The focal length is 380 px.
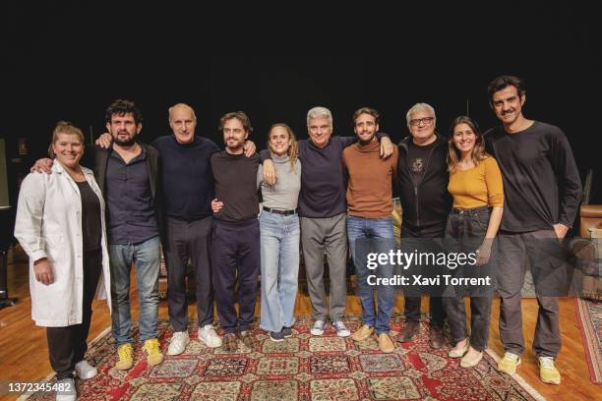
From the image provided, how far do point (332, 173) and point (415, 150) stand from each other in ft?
1.94

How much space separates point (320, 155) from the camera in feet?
9.11

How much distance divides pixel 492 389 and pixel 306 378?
1073 mm

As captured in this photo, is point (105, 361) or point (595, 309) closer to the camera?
point (105, 361)

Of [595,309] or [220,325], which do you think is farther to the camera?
[595,309]

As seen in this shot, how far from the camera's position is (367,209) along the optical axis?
8.83ft

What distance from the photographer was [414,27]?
5.13 metres

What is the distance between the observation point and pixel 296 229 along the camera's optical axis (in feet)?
9.19

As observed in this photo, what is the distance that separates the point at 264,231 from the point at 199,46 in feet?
12.6

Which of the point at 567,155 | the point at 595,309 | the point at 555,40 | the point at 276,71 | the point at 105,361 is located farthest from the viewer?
the point at 276,71

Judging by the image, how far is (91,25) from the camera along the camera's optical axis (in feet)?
16.0

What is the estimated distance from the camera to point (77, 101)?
6059mm

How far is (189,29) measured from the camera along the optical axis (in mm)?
5152

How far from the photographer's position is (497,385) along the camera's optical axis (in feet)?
7.29

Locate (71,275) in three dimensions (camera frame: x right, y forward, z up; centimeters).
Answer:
(-129, 215, -42)

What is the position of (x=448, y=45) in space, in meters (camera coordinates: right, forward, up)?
(2.05, 5.33, 2.16)

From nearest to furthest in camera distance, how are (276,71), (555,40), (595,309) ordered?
(595,309)
(555,40)
(276,71)

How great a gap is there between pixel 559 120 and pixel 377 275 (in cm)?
433

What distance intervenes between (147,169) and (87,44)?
12.5 ft

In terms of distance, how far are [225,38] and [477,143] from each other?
424 cm

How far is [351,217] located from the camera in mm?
2777

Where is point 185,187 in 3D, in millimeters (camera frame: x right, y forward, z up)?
(-792, 2615, 91)

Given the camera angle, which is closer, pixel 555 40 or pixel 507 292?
pixel 507 292
